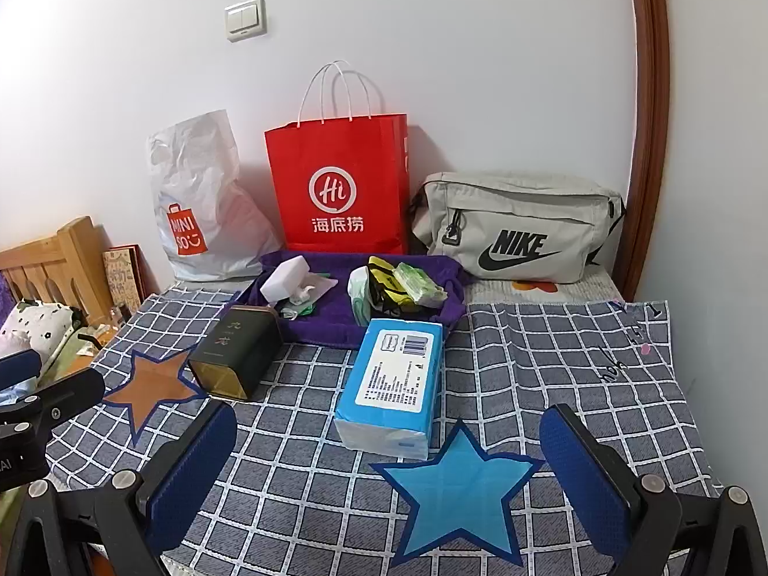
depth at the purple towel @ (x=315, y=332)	48 centimeters.
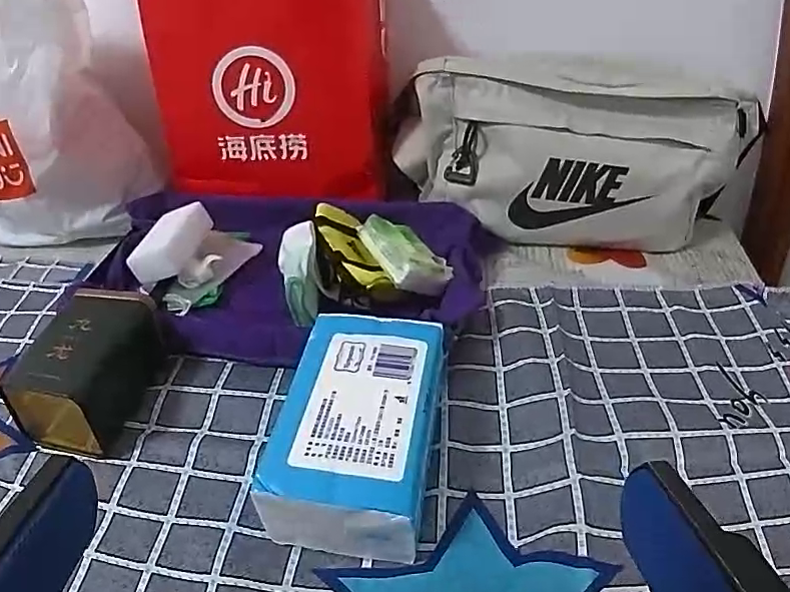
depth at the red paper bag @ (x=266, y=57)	57 centimeters.
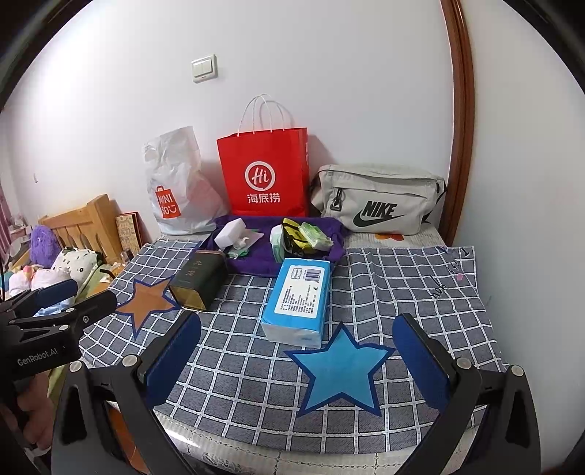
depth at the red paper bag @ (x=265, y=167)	57 centimeters.
